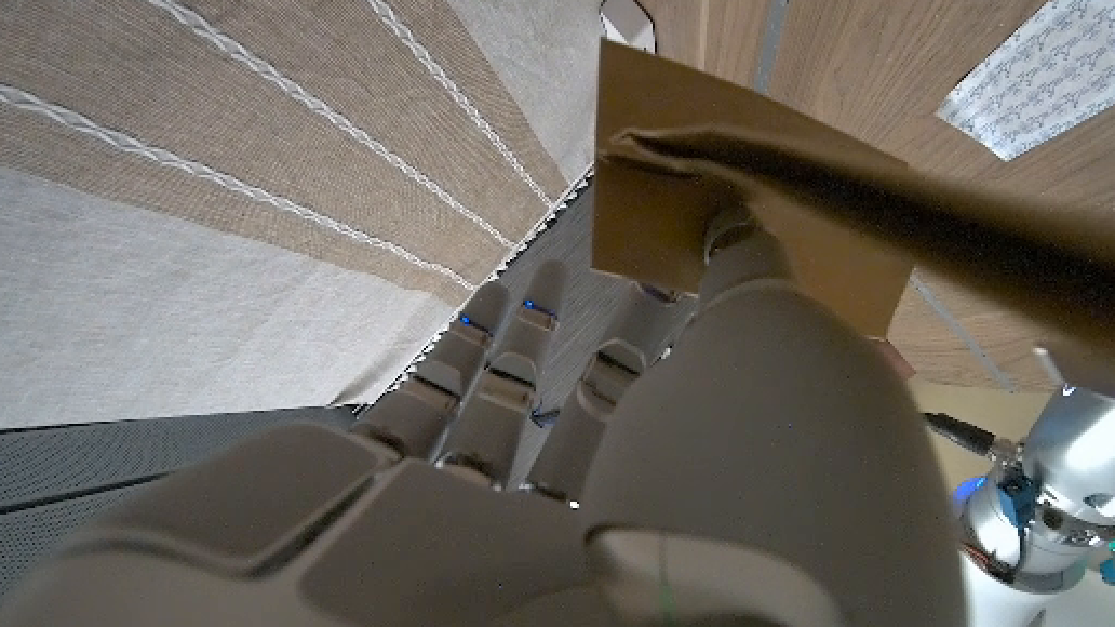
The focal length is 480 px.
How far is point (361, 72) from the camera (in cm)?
48.3
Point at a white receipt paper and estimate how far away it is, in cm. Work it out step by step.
Position in the image: (1079, 57)
Edge pixels: (1010, 38), (1084, 120)
Size in pixels = sqrt((1084 - 1010)^2 + (120 - 38)^2) = 110 px
Physical size ≈ 6.3 cm
Depth = focal length * physical size / size in pixels = 480 * 6.3 / 110 = 27.5 cm
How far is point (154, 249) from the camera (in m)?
0.462
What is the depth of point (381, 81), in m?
0.506
